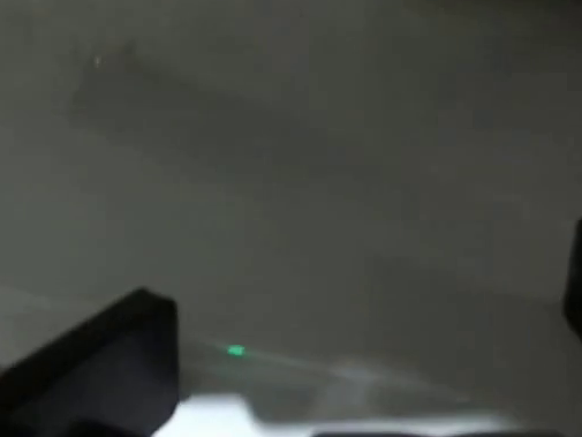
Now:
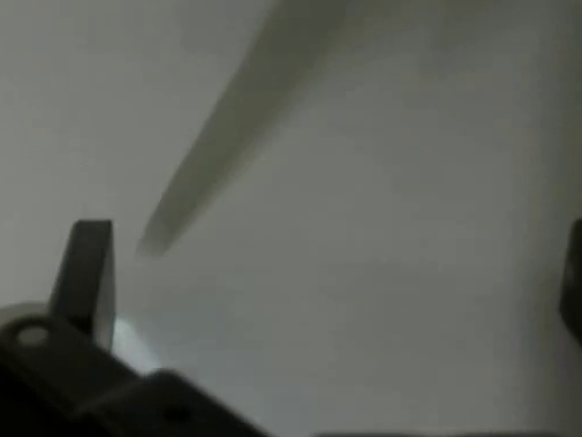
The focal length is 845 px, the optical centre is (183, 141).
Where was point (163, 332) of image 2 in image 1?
out of view
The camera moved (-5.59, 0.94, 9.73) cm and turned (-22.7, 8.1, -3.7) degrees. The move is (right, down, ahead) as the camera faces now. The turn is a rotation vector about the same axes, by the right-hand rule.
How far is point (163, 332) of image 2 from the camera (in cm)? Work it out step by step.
Match in image 1: out of view, so can't triangulate
Depth ≈ 17.7 cm
